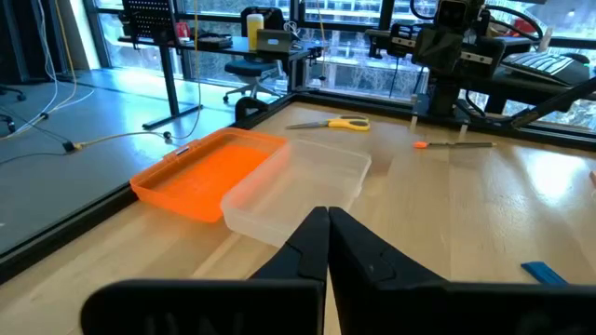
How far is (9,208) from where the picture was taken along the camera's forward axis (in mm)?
1707

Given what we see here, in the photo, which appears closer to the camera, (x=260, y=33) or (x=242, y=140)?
(x=242, y=140)

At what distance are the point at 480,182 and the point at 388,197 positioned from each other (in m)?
0.165

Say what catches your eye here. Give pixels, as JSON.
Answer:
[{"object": "clear case", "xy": [295, 186]}]

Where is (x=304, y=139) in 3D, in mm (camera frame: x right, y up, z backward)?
(7, 62, -592)

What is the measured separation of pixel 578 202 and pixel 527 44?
899 mm

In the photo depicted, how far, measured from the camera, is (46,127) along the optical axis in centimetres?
272.0

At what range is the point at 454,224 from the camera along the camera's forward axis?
0.375 meters

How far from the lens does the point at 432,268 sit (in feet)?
1.021

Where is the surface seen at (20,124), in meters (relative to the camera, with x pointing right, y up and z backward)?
(-2.580, 0.428, -2.745)

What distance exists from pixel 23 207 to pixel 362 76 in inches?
122.97

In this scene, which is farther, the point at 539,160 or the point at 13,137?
the point at 13,137

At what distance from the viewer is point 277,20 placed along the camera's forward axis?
230.1 centimetres

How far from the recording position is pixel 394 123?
2.263 feet

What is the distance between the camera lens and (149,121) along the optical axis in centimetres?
292.1

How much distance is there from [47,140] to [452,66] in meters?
3.073

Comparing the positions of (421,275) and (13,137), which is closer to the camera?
(421,275)

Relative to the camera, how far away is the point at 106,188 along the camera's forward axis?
191.4 centimetres
